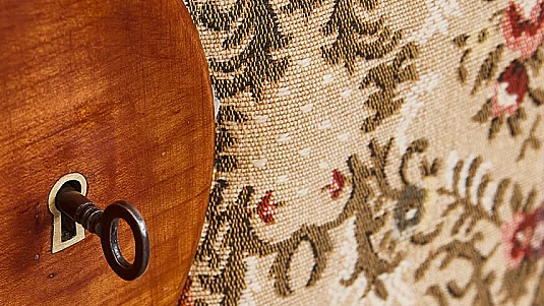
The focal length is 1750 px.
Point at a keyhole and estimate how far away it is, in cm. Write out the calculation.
Position in the image: (63, 221)
Opposite edges: (60, 250), (70, 174)
Span in the image = sqrt((70 - 60)^2 + (250 - 174)^2) = 77 px
Real span: about 2.4 cm
Distance from the camera = focal length * real span / span in the image = 1750 * 2.4 / 77 = 54.5 cm
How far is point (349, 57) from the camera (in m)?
0.58
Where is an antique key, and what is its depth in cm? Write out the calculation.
Position in the image: (110, 230)
Opposite edges: (64, 186), (145, 263)
Span in the image = sqrt((145 - 64)^2 + (263 - 186)^2) = 112 px
Real span: about 3.3 cm
Distance from the camera = focal length * real span / span in the image = 1750 * 3.3 / 112 = 51.6 cm
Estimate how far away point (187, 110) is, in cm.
54.9
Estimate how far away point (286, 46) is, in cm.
56.3
